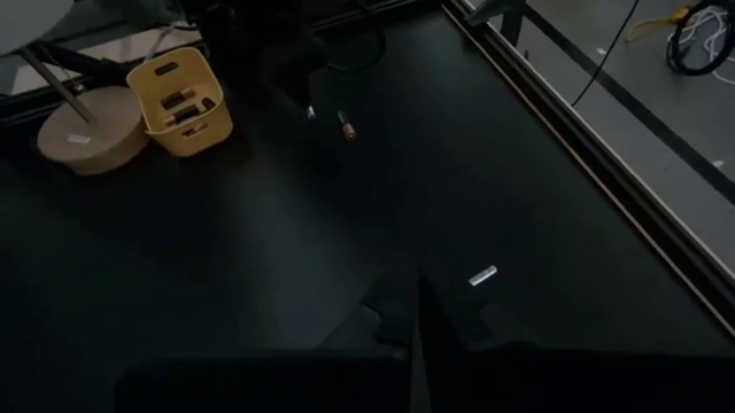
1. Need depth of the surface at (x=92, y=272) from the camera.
16.3 inches or so.
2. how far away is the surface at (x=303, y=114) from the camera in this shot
Around 20.4 inches.
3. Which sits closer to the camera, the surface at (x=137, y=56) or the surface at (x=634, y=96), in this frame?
The closer one is the surface at (x=137, y=56).
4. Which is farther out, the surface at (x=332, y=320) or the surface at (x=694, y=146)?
The surface at (x=694, y=146) is the more distant one.
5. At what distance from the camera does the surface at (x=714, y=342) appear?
Somewhere near 12.7 inches.
